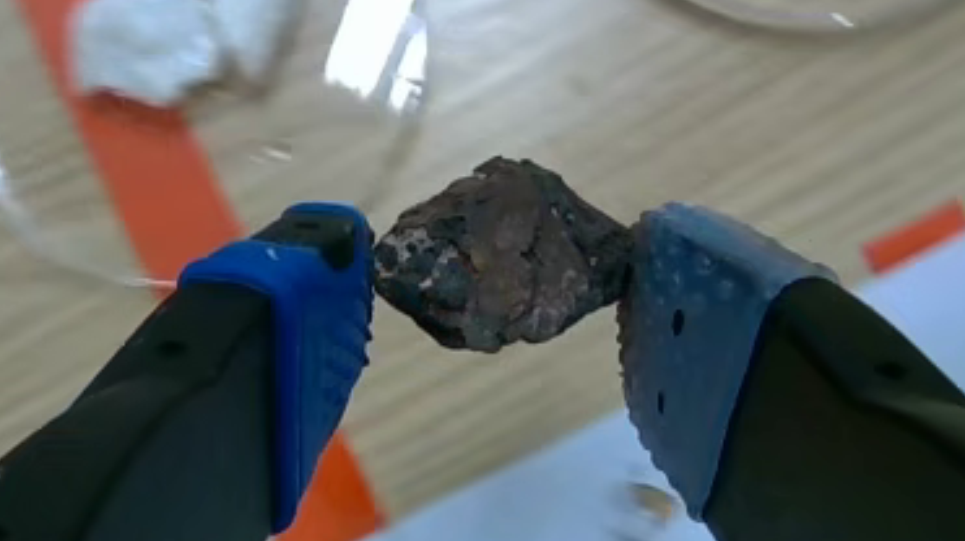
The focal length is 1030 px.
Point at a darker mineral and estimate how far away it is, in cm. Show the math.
Pixel: (505, 258)
Endpoints: (442, 341), (564, 186)
Size in pixels = √((564 - 442)² + (341 - 186)²) = 197 px
True size ≈ 2.8 cm
Depth = focal length · true size / size in pixels = 1030 · 2.8 / 197 = 14.6 cm
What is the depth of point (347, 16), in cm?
19.4
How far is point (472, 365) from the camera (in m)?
0.183
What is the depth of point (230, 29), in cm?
18.3
